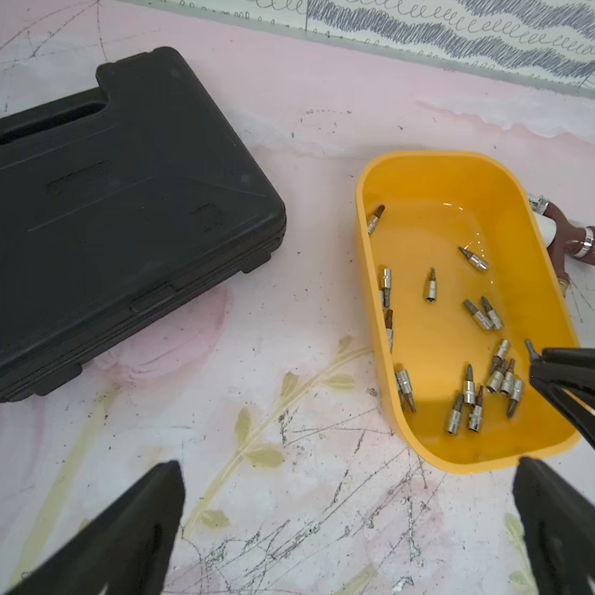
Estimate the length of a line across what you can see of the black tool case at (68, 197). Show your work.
True size ≈ 19.1 cm
Endpoints: (31, 109), (128, 335)
Apparent size = √((128 - 31)² + (335 - 109)²) = 246 px
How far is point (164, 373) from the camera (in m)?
0.28
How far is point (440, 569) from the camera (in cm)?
26.8
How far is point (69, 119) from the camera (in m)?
0.29
